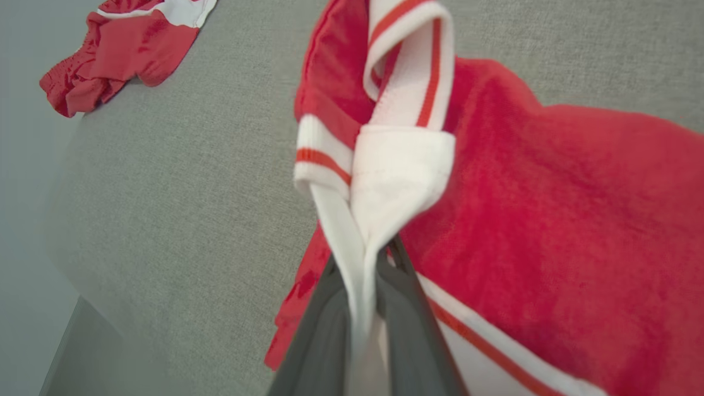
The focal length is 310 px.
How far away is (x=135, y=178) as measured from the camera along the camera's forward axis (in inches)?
11.54

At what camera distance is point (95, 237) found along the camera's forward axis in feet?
1.001

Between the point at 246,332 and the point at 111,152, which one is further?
the point at 111,152

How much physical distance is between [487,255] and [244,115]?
0.667ft

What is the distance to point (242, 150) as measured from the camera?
0.773 feet

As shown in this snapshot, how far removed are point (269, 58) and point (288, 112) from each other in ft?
0.211

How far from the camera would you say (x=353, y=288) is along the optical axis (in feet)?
0.245

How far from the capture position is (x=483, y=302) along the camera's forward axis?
0.127m

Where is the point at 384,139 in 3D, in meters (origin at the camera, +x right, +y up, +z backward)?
(0.010, 0.018, -0.094)

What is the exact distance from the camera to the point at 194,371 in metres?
0.217

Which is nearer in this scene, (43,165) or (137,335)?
(137,335)

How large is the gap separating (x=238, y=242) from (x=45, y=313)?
86.6cm

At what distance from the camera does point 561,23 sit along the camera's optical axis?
0.541 ft

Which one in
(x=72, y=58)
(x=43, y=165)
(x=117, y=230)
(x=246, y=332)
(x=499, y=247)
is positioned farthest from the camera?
(x=43, y=165)

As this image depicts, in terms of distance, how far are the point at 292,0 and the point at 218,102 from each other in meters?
0.111

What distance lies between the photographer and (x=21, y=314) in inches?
26.55

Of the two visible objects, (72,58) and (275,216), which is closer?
(275,216)

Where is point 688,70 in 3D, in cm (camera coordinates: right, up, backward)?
(15.4, 5.9, -13.3)

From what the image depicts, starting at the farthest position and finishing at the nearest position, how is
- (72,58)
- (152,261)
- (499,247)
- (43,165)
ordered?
(43,165) > (72,58) > (152,261) > (499,247)

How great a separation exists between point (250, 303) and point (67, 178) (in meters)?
0.337

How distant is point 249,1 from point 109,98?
21.5 centimetres

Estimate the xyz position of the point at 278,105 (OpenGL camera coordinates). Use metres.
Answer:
(-0.055, 0.069, -0.234)

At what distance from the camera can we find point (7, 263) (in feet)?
2.065
